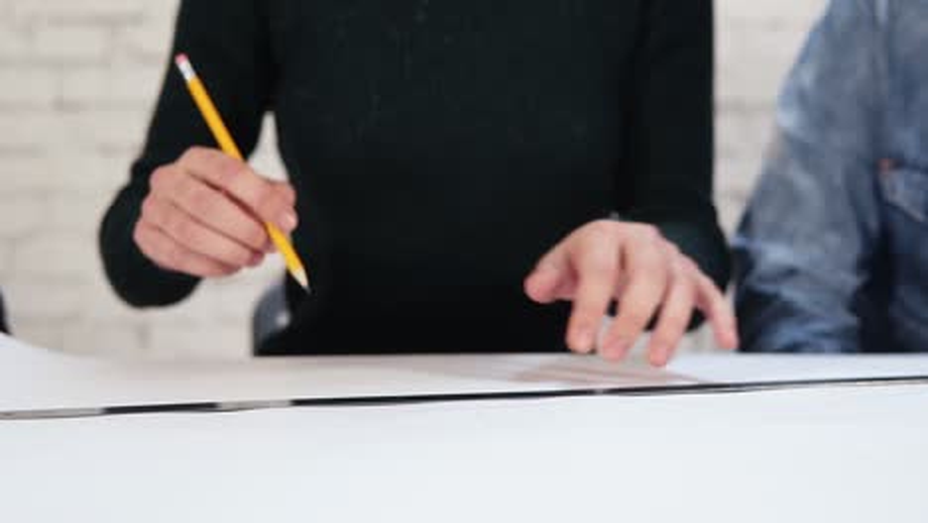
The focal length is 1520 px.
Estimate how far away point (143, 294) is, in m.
1.10
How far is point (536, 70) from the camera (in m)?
1.22
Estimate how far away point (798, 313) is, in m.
1.26
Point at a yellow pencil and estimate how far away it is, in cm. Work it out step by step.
Pixel: (236, 153)
Endpoints: (179, 56), (308, 290)
Size in pixels = √((308 − 179)² + (290 − 56)²) = 267 px
Actual size ≈ 17.5 cm
Depth = focal length × actual size ÷ size in pixels = 1520 × 17.5 ÷ 267 = 99.6 cm
